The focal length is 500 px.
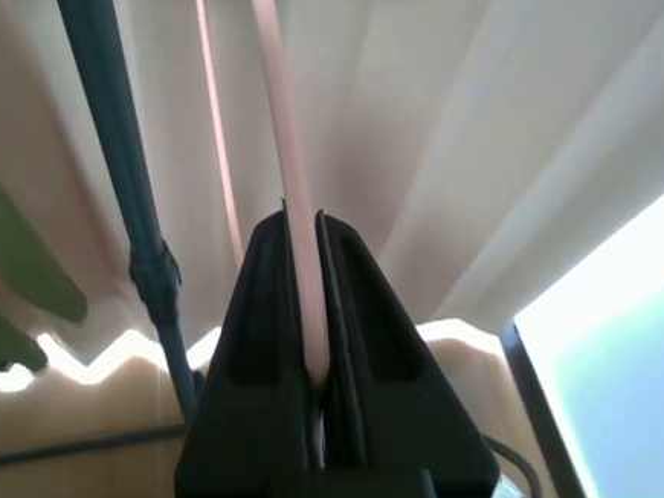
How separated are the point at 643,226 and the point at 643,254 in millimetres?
47

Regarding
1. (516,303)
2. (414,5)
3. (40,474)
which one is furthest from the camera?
(516,303)

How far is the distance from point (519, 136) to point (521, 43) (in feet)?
0.615

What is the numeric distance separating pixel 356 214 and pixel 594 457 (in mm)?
663

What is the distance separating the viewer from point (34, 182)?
0.554 meters

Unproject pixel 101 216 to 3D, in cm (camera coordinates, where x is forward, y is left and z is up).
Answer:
(65.7, 32.1, 4.6)

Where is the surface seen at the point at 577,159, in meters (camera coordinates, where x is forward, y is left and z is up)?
(0.854, -0.391, 0.144)

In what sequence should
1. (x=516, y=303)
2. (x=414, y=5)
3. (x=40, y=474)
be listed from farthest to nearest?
(x=516, y=303), (x=40, y=474), (x=414, y=5)

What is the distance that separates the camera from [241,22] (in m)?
0.479

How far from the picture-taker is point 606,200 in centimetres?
90.0

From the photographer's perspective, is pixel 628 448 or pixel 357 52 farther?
pixel 628 448

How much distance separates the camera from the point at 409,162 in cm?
79.0

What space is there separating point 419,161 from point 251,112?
0.316 m

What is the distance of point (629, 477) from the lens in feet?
3.109

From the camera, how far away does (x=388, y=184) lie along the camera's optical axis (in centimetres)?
83.4

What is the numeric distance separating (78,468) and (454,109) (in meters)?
0.884

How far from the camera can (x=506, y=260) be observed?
111.1cm

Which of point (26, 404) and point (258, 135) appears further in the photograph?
point (26, 404)

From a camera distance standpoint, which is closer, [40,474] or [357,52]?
[357,52]

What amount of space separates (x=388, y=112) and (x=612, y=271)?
1.872ft

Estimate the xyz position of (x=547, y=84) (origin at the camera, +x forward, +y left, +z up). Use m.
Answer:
(0.728, -0.294, 0.227)

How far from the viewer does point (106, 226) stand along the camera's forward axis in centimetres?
67.7

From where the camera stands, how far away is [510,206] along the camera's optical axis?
3.215 ft
